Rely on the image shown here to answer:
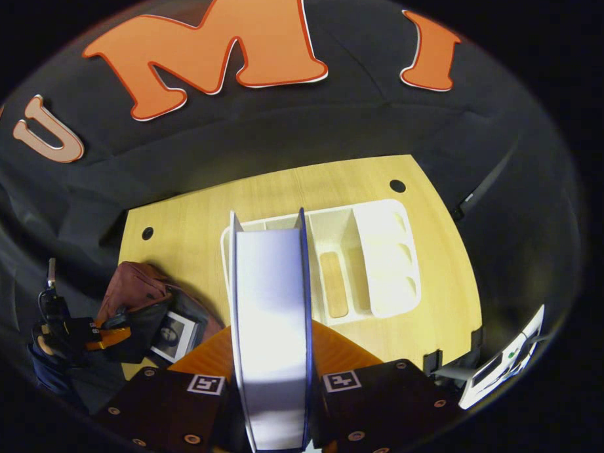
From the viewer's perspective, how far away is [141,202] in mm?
576

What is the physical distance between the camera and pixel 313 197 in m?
0.601

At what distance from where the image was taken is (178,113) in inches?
12.29

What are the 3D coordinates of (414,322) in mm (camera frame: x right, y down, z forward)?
(287, 246, 422)

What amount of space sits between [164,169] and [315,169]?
0.429 metres

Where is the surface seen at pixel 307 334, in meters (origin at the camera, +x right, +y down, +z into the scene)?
(0.005, 0.057, 0.091)

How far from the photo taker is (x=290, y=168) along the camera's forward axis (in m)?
0.619

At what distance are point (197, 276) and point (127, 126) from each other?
0.469 meters

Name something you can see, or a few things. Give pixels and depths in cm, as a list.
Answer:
- schoolbag (135, 292): 36.5 cm
- book (271, 334): 8.9 cm

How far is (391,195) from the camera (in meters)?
0.587

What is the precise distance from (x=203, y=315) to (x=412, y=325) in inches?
19.26

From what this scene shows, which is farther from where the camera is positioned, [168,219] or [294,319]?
[168,219]

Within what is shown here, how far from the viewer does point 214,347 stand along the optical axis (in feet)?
0.296

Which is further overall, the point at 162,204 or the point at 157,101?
the point at 162,204

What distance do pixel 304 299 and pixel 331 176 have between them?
0.577 meters

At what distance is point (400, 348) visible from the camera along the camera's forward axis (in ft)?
1.295

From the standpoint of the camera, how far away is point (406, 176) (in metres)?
0.613

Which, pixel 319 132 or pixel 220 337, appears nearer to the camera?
pixel 220 337
